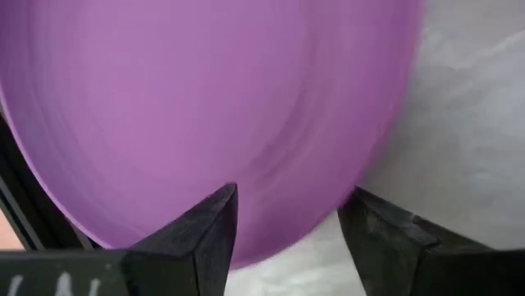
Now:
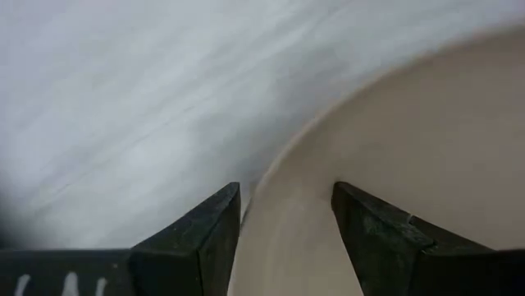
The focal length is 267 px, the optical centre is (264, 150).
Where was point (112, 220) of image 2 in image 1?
out of view
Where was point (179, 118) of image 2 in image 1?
out of view
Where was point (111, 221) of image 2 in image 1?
out of view
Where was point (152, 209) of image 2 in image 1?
out of view
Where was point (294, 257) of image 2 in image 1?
out of view
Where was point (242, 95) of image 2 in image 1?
out of view
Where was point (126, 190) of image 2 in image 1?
out of view
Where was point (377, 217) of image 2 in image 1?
on the gripper
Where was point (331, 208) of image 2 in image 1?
moved
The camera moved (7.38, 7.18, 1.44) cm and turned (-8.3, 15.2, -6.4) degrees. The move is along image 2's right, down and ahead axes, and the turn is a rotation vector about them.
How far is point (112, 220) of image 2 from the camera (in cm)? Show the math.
Same point in image 1: out of view, so can't triangulate
Depth ≈ 12.5 cm
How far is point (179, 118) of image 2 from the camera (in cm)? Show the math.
Same point in image 1: out of view, so can't triangulate
Depth ≈ 10.9 cm
